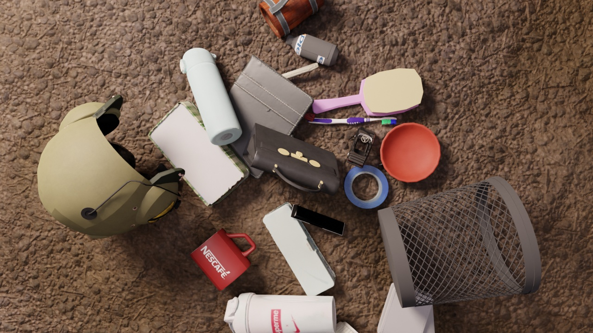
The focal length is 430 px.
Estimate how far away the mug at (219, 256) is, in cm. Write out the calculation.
Edge pixels: (204, 273), (249, 236)
Real size parallel to the image plane ≈ 12.1 cm
Size in the image = √((249 - 204)² + (273 - 236)²) = 58 px
Depth = focal length · real size / size in the image = 430 · 12.1 / 58 = 89.7 cm
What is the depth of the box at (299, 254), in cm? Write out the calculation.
Edge pixels: (275, 208), (325, 291)
Real size parallel to the image plane ≈ 20.3 cm
Size in the image = √((325 - 275)² + (291 - 208)²) = 97 px
Depth = focal length · real size / size in the image = 430 · 20.3 / 97 = 90.0 cm
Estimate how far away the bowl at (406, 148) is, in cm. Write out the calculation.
Edge pixels: (379, 152), (440, 152)
Real size parallel to the image plane ≈ 12.7 cm
Size in the image = 440 - 379 = 61 px
Depth = focal length · real size / size in the image = 430 · 12.7 / 61 = 89.5 cm
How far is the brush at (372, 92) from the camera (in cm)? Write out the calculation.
Edge pixels: (312, 108), (422, 86)
Real size parallel to the image plane ≈ 23.3 cm
Size in the image = √((422 - 312)² + (108 - 86)²) = 112 px
Depth = focal length · real size / size in the image = 430 · 23.3 / 112 = 89.5 cm
